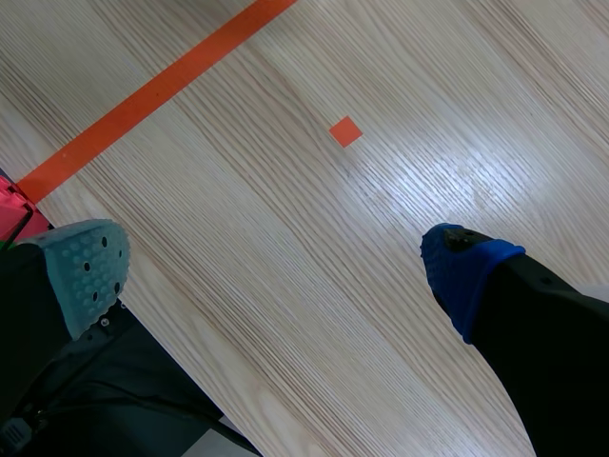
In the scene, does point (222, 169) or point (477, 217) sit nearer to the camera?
point (222, 169)

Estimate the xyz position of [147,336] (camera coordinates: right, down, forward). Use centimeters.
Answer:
(-19.7, 13.4, 44.9)

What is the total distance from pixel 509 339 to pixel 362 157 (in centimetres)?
23.2

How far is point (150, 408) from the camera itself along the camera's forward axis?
43.5 cm

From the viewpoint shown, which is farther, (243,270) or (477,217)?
(477,217)

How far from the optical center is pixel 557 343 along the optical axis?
0.066m

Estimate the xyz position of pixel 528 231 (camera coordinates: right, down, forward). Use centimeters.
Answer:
(18.3, 0.5, 31.0)

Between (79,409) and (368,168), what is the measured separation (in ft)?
1.405

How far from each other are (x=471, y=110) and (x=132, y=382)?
465mm

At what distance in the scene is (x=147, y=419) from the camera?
0.435 metres

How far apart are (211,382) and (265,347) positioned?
4.5cm

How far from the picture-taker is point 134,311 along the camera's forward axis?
264 mm

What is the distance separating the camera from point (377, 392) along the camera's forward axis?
0.282 m

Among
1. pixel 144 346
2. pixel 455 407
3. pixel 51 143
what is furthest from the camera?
pixel 144 346

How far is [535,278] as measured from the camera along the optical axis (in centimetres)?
7.4

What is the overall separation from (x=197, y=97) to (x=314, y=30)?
109 mm

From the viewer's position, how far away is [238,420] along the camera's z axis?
0.267 metres

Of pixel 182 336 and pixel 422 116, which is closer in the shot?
pixel 182 336

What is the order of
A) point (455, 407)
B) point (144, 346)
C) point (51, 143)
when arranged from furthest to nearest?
point (144, 346) > point (455, 407) > point (51, 143)

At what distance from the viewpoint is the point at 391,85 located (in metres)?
0.305

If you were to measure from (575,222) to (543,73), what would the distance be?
133 mm

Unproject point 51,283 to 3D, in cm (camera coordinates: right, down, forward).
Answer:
(-5.6, 1.2, 7.9)

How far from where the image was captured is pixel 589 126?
0.326m
